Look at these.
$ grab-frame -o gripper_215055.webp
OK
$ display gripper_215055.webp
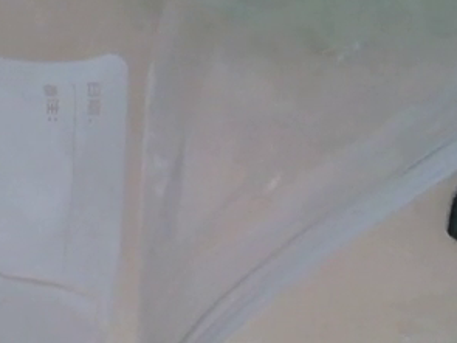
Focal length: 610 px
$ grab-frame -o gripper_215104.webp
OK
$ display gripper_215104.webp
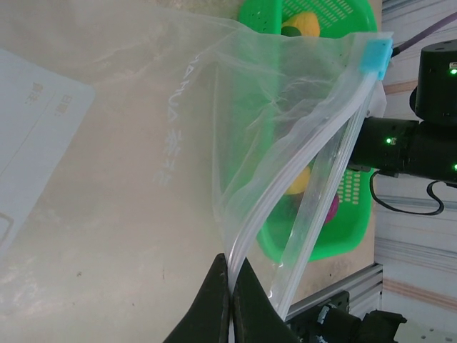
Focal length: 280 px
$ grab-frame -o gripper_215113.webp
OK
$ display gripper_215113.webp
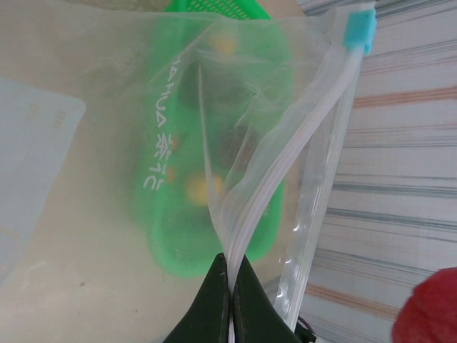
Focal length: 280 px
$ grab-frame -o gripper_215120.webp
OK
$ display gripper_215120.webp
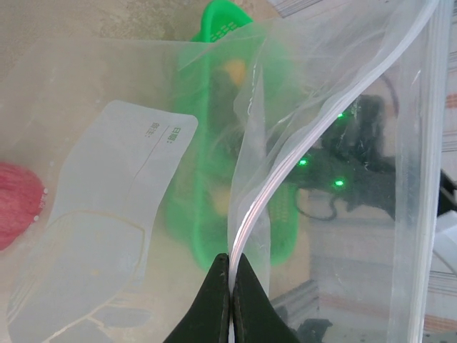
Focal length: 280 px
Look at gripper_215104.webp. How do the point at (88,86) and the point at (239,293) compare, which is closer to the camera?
the point at (239,293)

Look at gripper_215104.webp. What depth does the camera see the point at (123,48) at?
277 millimetres

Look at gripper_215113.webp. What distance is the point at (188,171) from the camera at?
419 millimetres

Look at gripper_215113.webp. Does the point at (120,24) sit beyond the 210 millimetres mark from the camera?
yes

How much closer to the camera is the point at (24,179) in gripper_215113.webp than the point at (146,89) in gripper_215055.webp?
69 millimetres

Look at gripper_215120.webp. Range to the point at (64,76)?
305 millimetres

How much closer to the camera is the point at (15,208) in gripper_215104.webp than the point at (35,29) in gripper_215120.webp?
62 millimetres

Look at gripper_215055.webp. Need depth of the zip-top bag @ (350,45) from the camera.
394 millimetres

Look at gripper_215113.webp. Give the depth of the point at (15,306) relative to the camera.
267 millimetres

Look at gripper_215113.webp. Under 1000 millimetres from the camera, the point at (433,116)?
yes

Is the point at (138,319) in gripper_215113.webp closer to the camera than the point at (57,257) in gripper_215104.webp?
no

